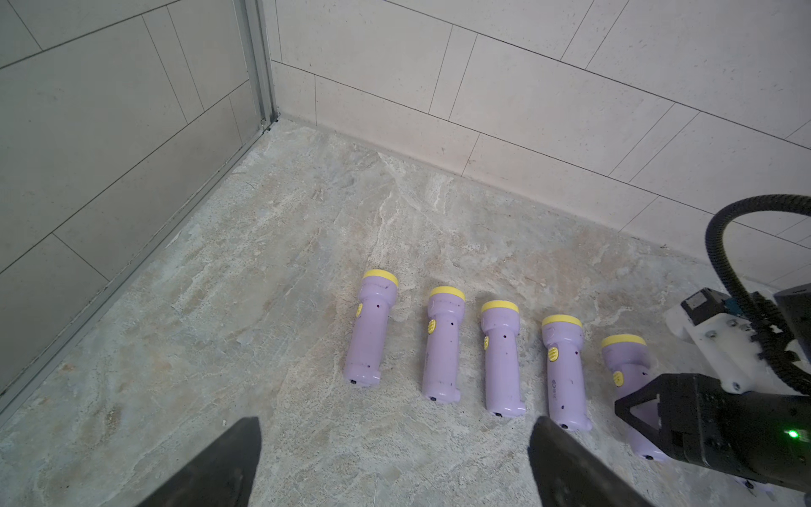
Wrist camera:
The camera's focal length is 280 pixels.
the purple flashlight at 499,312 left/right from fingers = 5.0 in right.
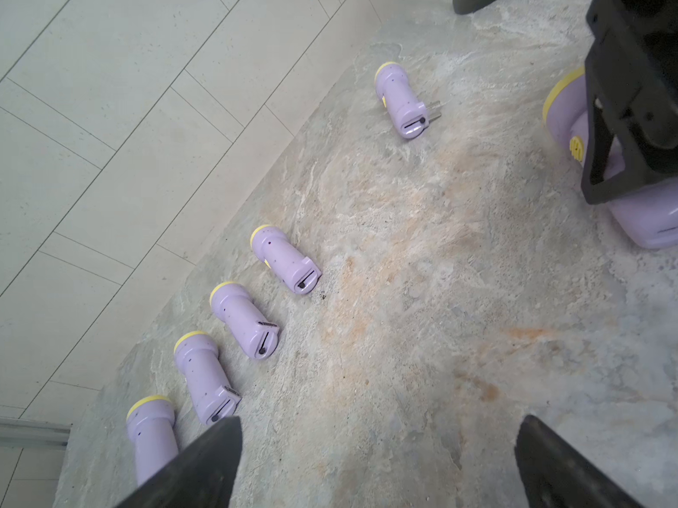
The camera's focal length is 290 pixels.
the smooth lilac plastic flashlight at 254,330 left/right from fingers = 5.0 in left.
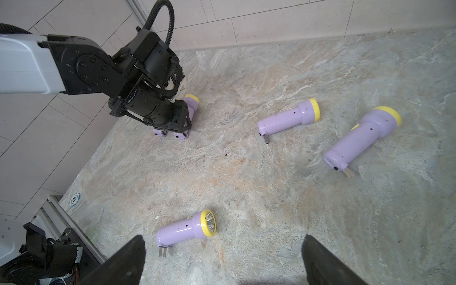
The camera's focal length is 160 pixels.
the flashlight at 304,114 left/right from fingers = 6.6 in right.
